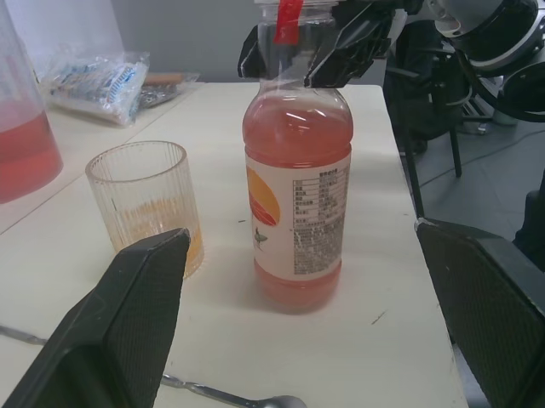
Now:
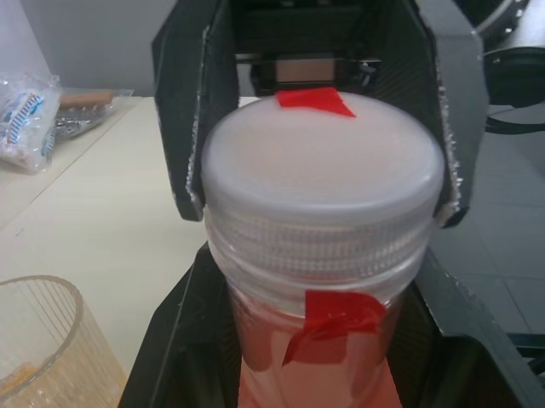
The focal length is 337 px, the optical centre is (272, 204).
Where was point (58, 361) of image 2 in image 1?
[179, 169]
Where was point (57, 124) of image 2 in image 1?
[141, 93]
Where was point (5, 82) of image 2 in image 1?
[106, 60]
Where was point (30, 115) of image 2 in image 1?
[125, 81]
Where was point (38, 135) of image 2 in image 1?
[129, 98]
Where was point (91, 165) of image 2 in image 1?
[166, 124]
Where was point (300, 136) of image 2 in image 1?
out of view
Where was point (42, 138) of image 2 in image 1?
[131, 101]
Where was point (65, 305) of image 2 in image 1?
[174, 159]
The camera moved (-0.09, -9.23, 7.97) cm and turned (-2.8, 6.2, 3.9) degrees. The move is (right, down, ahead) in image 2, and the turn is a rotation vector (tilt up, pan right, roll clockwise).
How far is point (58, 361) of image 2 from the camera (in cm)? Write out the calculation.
Match in image 1: (179, 169)
Lens distortion: small
Corrected for the turn = (179, 169) rotated by (2.8, -6.2, -3.9) degrees = (135, 159)
Shift in y = 159 - 361 = -202 px
Pixels from centre = 159 - 204 = -45 px
Depth = (focal length · move down - pixels from centre · move ahead) / shift = (337 · (-9.23) - (-45) · 7.97) / (-202) = (-3110.51 - (-358.65)) / (-202) = -2751.86 / (-202) = 13.6 cm
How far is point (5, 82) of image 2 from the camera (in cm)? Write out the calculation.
Match in image 1: (106, 60)
Lens distortion: too large to triangulate
Depth ≈ 47.1 cm
